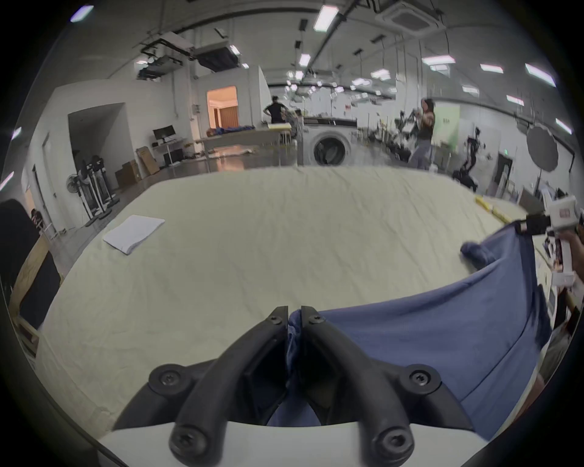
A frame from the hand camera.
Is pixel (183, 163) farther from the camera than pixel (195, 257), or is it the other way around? pixel (183, 163)
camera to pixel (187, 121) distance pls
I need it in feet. 14.2 feet
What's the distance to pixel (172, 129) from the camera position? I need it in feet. 12.8 feet
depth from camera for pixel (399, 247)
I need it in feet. 1.1 feet
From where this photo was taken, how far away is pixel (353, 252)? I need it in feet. 1.1 feet
